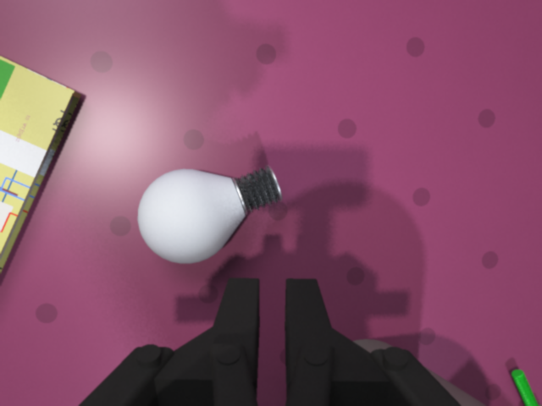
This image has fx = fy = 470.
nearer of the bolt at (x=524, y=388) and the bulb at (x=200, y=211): The bulb.
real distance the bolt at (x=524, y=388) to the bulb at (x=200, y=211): 19.1 cm.
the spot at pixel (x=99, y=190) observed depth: 20.3 cm.
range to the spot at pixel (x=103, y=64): 19.8 cm.
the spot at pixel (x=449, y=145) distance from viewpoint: 22.6 cm.
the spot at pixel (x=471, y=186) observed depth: 23.0 cm.
